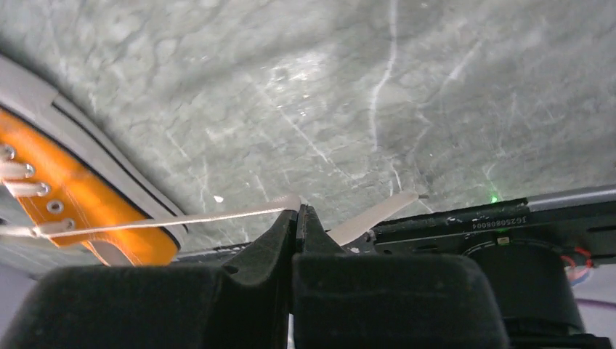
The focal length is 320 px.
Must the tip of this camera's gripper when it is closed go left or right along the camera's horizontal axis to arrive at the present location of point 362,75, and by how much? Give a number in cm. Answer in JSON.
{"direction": "right", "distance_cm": 3.0}

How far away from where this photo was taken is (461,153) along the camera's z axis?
0.606 feet

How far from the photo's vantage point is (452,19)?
0.423 ft

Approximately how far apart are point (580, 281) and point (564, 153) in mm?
164

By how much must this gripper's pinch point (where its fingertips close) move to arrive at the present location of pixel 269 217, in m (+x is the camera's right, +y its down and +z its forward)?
(-0.034, 0.022, 0.137)

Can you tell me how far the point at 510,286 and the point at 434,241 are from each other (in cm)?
6.1

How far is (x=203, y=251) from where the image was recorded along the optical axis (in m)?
0.38

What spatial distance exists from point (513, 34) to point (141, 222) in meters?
0.28

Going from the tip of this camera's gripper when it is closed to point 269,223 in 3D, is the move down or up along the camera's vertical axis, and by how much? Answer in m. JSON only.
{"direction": "down", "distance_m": 0.029}

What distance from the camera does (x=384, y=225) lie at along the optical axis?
0.26m

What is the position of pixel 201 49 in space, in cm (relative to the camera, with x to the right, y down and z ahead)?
(-5.8, -6.3, 16.1)

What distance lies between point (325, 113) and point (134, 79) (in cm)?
11.5

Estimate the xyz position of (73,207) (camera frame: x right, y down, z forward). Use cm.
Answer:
(-17.9, 2.6, 23.1)

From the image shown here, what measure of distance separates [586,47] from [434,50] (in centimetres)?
5.9

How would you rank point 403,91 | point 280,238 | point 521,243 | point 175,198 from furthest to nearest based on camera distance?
point 175,198, point 521,243, point 403,91, point 280,238

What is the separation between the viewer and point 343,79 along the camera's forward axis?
160mm

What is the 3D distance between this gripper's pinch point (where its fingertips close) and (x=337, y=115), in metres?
0.06

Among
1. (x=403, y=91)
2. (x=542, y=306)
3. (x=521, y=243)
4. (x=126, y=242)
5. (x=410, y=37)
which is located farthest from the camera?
(x=126, y=242)

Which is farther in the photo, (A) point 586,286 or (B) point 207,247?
(B) point 207,247

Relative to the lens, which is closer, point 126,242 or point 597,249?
point 597,249

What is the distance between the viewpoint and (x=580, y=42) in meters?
0.13

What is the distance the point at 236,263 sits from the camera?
83 millimetres

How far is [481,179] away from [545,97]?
65 millimetres

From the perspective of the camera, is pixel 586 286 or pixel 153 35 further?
pixel 586 286

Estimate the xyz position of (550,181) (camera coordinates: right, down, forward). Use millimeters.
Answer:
(143, 5, 189)

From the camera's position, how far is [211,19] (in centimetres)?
14.8

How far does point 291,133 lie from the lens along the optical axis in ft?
0.65
